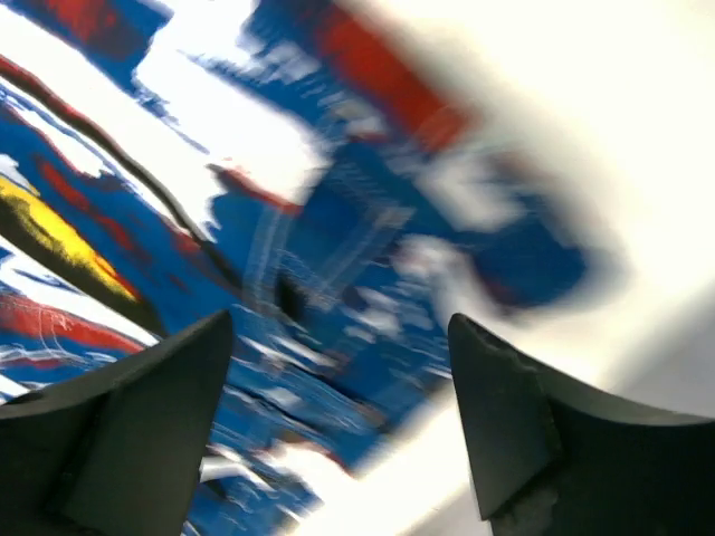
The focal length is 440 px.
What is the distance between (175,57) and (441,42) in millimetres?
104

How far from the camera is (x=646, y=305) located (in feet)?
0.66

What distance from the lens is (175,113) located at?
181 millimetres

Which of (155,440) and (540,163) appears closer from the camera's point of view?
(155,440)

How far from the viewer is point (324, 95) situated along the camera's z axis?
17.1 cm

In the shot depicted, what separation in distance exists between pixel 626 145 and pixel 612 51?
0.04m

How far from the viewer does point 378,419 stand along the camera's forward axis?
0.26 metres

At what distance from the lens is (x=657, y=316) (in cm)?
20.2

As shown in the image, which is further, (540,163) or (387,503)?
(387,503)

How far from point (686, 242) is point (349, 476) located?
0.758 ft

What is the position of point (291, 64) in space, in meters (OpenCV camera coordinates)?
(-0.026, -0.081, 0.167)

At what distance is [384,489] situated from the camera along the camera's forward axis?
290 mm

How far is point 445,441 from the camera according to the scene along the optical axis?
261 mm

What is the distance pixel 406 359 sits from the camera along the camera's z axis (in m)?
0.23

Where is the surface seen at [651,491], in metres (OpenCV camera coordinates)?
(0.037, 0.027, 0.055)

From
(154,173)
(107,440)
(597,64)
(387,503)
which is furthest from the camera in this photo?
(387,503)

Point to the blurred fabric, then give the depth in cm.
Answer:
[335, 246], 20.3 cm

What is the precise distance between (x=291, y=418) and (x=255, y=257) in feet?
0.37
